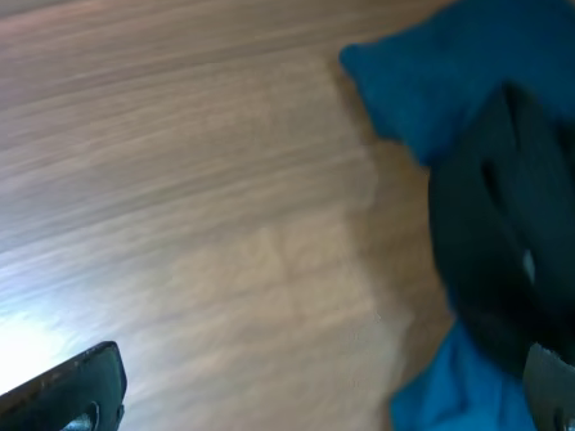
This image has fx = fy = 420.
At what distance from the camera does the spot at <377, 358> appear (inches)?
13.6

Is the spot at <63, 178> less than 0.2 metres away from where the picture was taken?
No

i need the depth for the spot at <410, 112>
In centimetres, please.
35.2

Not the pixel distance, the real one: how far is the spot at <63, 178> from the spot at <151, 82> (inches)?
4.6

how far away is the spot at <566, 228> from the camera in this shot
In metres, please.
0.265

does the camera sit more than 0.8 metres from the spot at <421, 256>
No

